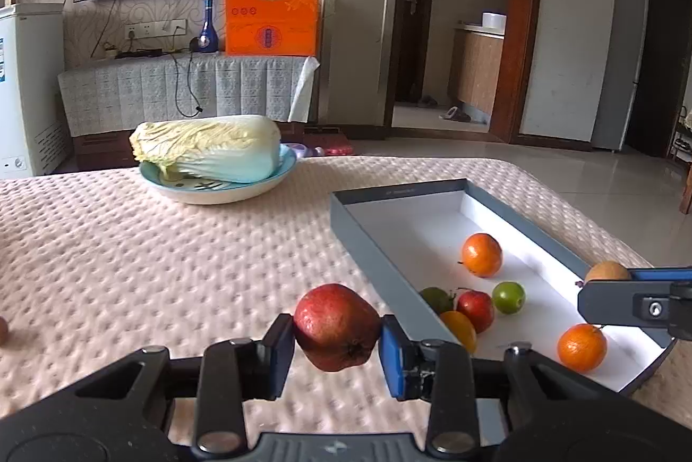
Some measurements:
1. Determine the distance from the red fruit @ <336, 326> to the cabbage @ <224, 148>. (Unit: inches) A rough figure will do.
Approximately 14 in
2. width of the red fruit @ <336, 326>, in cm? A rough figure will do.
Approximately 3 cm
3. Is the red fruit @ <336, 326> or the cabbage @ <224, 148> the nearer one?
The red fruit
